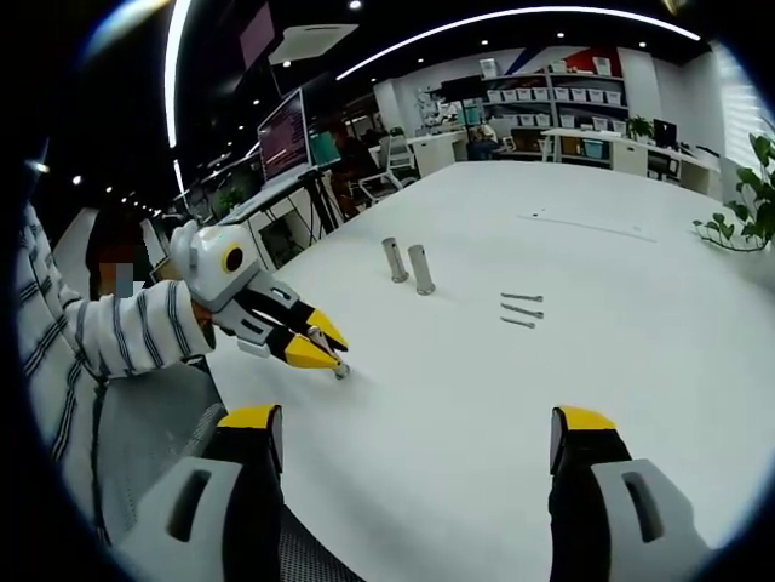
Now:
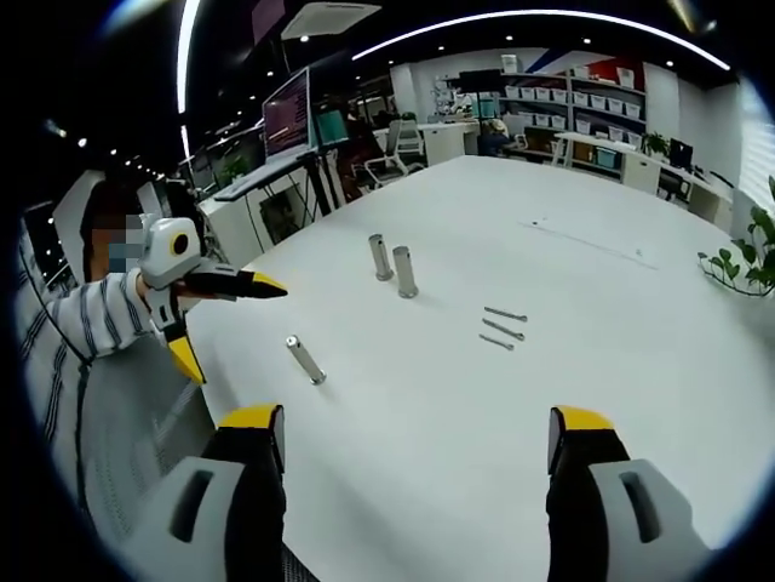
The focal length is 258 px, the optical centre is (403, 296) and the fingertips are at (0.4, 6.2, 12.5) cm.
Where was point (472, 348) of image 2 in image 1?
[494, 331]
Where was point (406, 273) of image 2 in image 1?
[422, 270]
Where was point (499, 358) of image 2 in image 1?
[519, 339]
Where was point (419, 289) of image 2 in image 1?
[435, 286]
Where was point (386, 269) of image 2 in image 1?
[401, 271]
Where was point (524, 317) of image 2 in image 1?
[540, 297]
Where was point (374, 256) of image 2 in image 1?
[389, 259]
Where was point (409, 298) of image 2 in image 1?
[427, 295]
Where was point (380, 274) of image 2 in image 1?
[396, 277]
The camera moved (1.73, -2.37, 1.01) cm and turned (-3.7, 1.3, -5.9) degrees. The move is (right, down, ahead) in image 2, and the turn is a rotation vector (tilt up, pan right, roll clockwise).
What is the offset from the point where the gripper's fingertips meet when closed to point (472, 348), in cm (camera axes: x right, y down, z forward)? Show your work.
Match in image 1: (494, 331)
Lens distortion: small
Without the rotation = (494, 331) rotated by (3.7, -1.3, 5.9) degrees = (484, 323)
Disparity in y = 323 - 348 = -25 px
Pixels from centre = 323 - 296 = 27 px
Depth = (focal length * move down - pixels from centre * move ahead) / disparity = (258 * (-2.37) - 27 * 1.01) / (-25) = (-611.46 - 27.27) / (-25) = -638.73 / (-25) = 25.5 cm
Right of the camera: about 7.1 cm
Down from the camera: about 5.3 cm
Offset = (right, down, depth) - fingertips = (7.1, 5.3, 25.5) - (0.4, 6.2, 12.5) = (6.7, -0.9, 13.0) cm
Would the fingertips close on that exact spot? no
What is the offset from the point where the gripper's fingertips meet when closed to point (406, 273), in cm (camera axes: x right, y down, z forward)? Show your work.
Match in image 1: (422, 270)
Lens distortion: small
Without the rotation = (422, 270) rotated by (3.7, -1.3, 5.9) degrees = (420, 255)
Disparity in y = 255 - 273 = -18 px
Pixels from centre = 255 - 296 = -41 px
Depth = (focal length * move down - pixels from centre * move ahead) / disparity = (258 * (-2.37) - (-41) * 1.01) / (-18) = (-611.46 - (-41.41)) / (-18) = -570.05 / (-18) = 31.7 cm
Right of the camera = (x - centre x) * depth / focal length = (406 - 403) * 31.7 / 258 = 0.4 cm
Down from the camera = (y - centre y) * depth / focal length = (273 - 296) * 31.7 / 258 = -2.8 cm
Offset = (right, down, depth) - fingertips = (0.4, -2.8, 31.7) - (0.4, 6.2, 12.5) = (0.0, -9.0, 19.2) cm
Would the fingertips close on that exact spot? no
